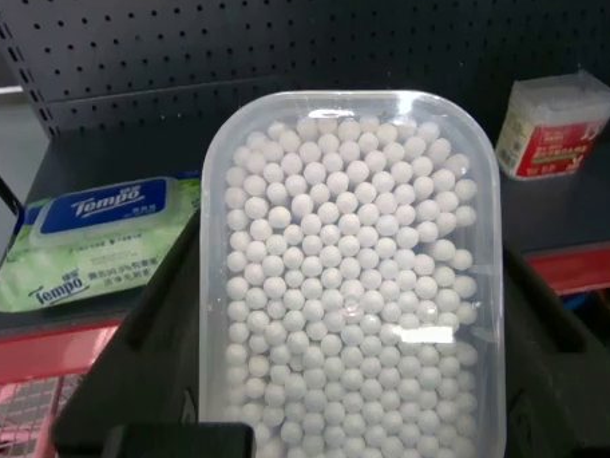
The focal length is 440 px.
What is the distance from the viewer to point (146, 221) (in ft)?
1.107

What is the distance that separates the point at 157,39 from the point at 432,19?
1.057 feet

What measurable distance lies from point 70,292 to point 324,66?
384 mm

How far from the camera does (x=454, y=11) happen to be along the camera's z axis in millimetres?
530

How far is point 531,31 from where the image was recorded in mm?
562

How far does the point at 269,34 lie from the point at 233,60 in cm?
5.2

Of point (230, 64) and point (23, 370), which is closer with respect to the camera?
point (23, 370)

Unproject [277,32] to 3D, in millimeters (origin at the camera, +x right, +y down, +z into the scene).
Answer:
(-30, -226, 514)

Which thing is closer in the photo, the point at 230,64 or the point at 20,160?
the point at 230,64

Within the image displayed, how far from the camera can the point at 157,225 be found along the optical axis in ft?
1.104

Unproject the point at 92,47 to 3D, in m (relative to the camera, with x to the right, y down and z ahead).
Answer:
(-0.234, -0.201, 0.495)

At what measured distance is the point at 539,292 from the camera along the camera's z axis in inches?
4.04

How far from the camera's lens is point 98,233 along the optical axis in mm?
332

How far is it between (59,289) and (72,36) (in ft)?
0.992

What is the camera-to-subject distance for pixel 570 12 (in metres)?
0.555

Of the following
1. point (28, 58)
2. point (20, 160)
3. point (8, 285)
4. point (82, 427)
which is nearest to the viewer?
point (82, 427)

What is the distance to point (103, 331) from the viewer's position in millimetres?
350

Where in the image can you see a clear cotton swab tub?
(345, 256)
